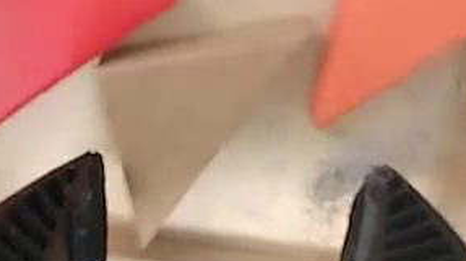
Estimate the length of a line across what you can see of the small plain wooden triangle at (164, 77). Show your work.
Actual size ≈ 2.5 cm
Endpoints: (128, 43), (230, 140)
Apparent size = √((230 − 128)² + (140 − 43)²) = 141 px
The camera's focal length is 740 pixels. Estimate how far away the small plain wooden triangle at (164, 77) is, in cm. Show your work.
Depth = focal length × actual size / apparent size = 740 × 2.5 / 141 = 13.1 cm
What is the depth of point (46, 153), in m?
0.14
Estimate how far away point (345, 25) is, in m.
0.12
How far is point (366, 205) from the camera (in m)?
0.12
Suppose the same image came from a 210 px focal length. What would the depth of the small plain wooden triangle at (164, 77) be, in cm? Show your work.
Depth = focal length × actual size / apparent size = 210 × 2.5 / 141 = 3.7 cm
